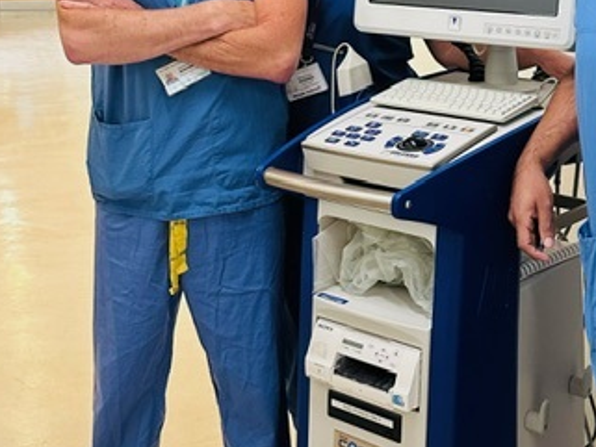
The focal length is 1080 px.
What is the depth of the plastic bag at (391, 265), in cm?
175.9
